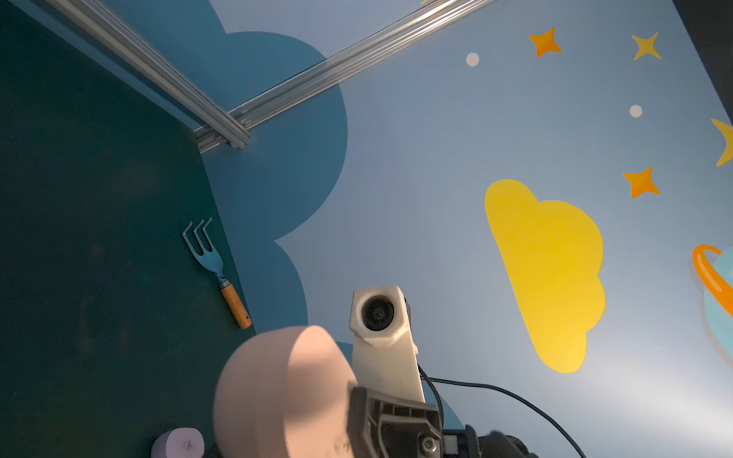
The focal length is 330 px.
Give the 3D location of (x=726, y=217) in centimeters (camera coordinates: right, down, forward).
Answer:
(60.9, -1.7, 58.8)

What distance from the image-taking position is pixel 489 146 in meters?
0.65

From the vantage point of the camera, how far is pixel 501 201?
0.64 metres

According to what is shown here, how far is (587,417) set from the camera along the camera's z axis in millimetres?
578

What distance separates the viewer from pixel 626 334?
0.59 metres

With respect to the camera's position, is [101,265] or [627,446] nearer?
[101,265]

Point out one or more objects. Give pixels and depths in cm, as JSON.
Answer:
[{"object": "lilac case", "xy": [176, 448], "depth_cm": 32.9}]

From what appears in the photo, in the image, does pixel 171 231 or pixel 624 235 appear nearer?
pixel 171 231

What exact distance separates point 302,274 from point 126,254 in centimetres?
33.3

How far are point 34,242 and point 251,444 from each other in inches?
14.79

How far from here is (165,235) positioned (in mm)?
488

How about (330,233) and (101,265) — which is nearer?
(101,265)

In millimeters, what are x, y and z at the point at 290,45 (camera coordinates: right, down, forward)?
(-140, -306, 630)

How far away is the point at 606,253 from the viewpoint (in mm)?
607

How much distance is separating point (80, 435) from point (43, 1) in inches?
18.17

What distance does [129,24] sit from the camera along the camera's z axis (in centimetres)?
47.6

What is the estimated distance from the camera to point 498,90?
0.66 meters

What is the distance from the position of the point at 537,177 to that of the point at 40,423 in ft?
2.43
